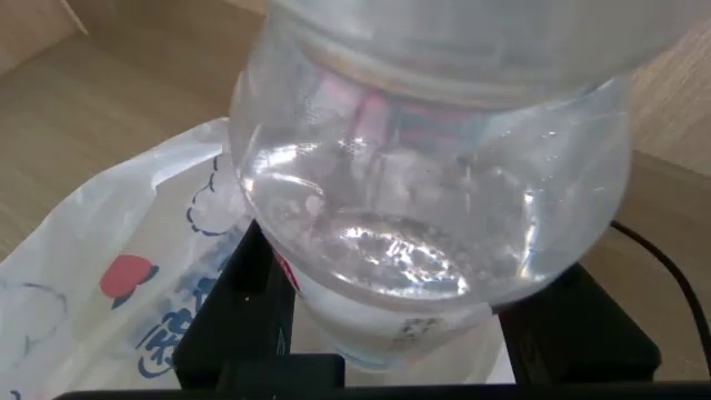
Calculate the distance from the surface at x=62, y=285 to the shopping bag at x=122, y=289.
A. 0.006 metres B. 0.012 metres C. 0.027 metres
C
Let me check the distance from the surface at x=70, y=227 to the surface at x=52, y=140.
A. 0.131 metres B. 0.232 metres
B
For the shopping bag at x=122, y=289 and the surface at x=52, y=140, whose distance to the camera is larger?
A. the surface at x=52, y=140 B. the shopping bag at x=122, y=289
A
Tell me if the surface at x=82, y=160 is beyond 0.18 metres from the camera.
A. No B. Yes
B
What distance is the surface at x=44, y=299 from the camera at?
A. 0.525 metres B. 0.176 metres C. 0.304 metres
B
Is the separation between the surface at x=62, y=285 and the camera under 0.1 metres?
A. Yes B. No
B
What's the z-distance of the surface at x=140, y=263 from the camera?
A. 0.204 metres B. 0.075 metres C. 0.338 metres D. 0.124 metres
A
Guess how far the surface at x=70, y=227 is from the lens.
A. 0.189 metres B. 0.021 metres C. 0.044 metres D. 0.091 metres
A
